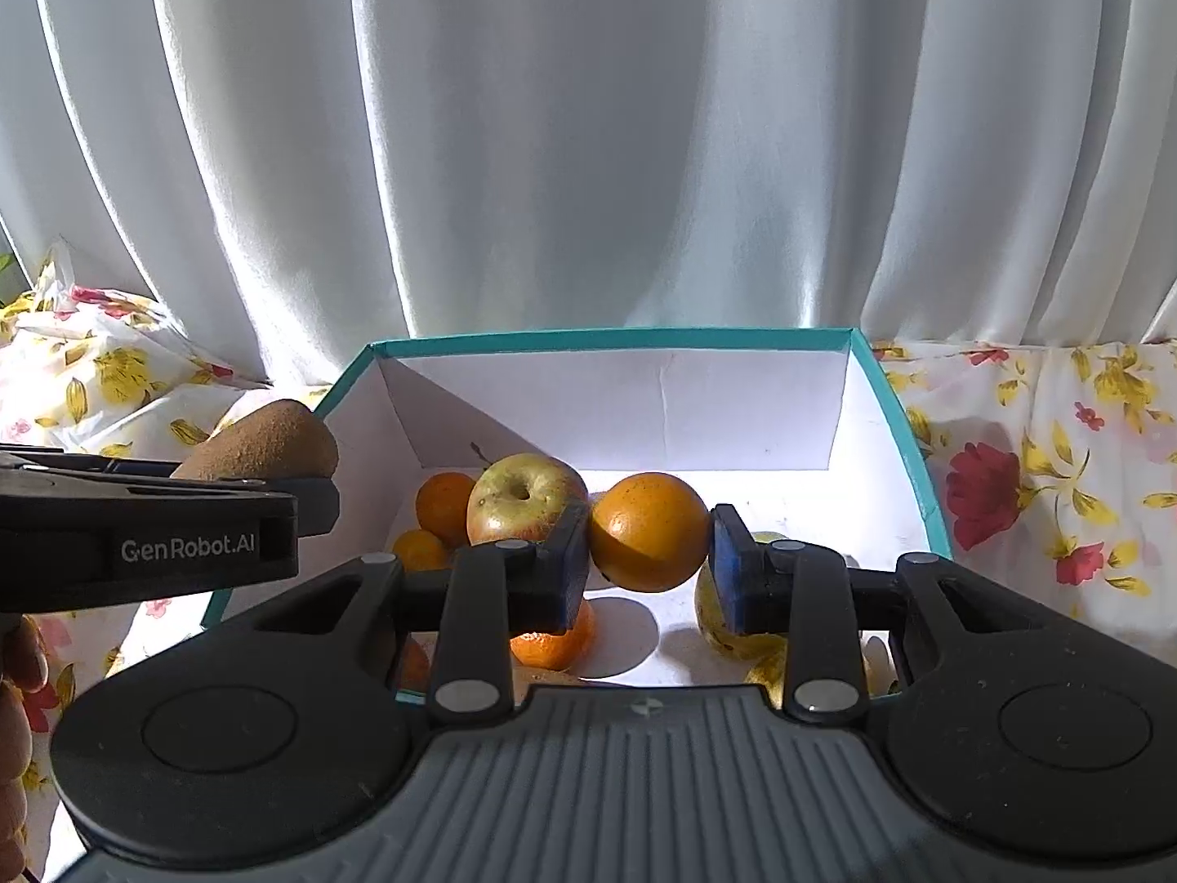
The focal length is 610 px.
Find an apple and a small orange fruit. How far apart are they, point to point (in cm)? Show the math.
Apple: at (523, 493), depth: about 30.8 cm
Small orange fruit: at (559, 656), depth: about 26.0 cm
Offset across the image: about 7.3 cm
Depth offset = 30.8 - 26.0 = 4.8 cm
Total distance = sqrt(offset across the image^2 + depth offset^2) = sqrt(7.3^2 + 4.8^2) = 8.7 cm
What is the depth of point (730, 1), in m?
0.303
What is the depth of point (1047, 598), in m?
0.269
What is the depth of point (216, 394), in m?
0.463
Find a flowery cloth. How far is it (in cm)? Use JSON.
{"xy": [1112, 483], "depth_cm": 32.2}
